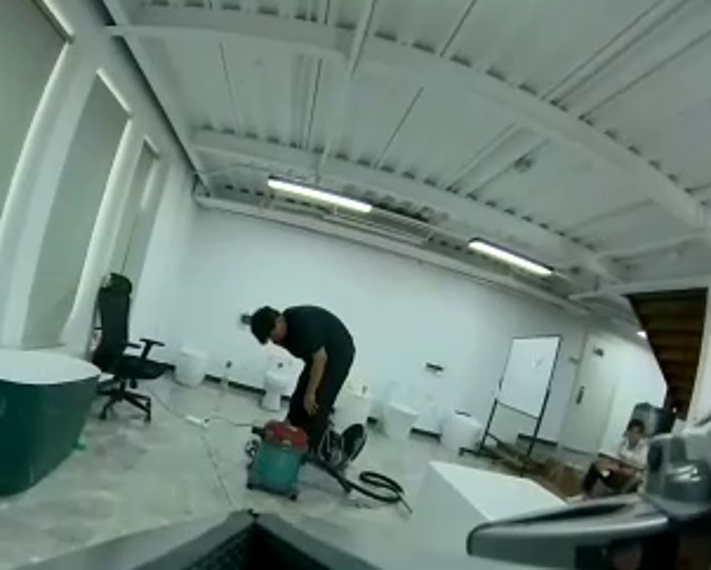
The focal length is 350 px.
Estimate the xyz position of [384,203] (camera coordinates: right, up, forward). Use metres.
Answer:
(0.407, 1.079, 4.871)

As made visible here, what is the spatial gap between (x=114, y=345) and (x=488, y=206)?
421.2 centimetres

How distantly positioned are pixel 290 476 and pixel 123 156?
3.051 meters

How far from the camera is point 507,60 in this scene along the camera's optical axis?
2154 millimetres

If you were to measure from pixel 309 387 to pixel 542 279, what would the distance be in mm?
4674

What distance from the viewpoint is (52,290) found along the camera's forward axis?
2082 millimetres

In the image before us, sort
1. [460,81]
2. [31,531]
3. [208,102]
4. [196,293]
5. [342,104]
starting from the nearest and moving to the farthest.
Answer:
[31,531], [460,81], [342,104], [208,102], [196,293]

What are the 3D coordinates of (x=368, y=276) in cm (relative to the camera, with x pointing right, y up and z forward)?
(19.8, 12.5, 544.8)

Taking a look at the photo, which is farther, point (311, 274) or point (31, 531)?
point (311, 274)

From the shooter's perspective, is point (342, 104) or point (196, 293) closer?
point (342, 104)

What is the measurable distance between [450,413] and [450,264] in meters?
2.232

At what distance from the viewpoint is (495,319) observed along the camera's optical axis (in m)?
5.858

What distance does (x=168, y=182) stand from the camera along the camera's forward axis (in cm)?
372.8

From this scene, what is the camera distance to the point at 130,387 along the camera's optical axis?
2.661 meters

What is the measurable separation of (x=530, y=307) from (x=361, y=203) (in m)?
3.629

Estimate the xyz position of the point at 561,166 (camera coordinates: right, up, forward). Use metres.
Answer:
(1.829, 1.052, 3.090)

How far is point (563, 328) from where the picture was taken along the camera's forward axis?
6.138 metres

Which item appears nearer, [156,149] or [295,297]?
[156,149]

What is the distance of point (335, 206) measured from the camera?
16.578 feet

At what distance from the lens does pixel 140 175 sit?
10.826ft

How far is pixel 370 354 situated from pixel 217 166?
3.443 m

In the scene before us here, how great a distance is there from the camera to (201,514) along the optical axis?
4.890ft

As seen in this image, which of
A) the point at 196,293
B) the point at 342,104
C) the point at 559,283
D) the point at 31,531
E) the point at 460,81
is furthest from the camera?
the point at 559,283
